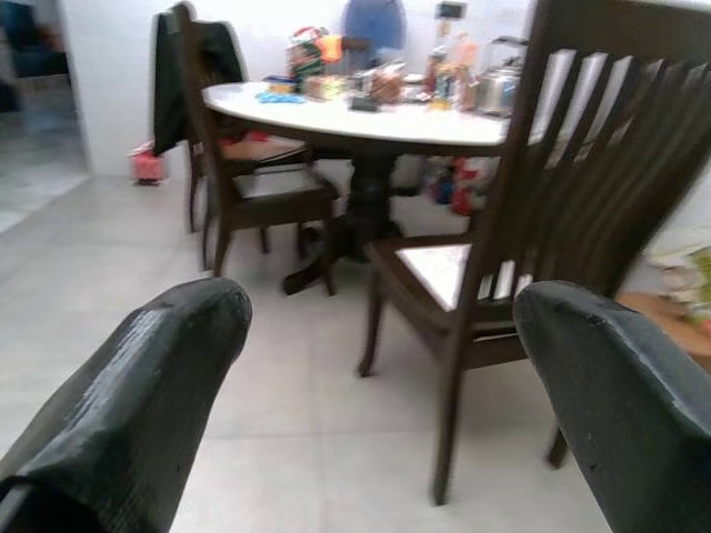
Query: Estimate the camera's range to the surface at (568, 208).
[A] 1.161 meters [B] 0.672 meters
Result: B
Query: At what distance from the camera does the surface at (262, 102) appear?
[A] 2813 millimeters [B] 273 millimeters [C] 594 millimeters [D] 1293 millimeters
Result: D
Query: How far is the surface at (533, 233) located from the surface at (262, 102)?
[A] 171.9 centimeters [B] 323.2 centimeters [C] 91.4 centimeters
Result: C
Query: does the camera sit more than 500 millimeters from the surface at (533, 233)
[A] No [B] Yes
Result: B
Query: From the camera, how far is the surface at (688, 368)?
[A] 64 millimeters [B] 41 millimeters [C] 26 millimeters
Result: A
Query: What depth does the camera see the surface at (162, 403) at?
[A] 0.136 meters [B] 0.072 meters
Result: B
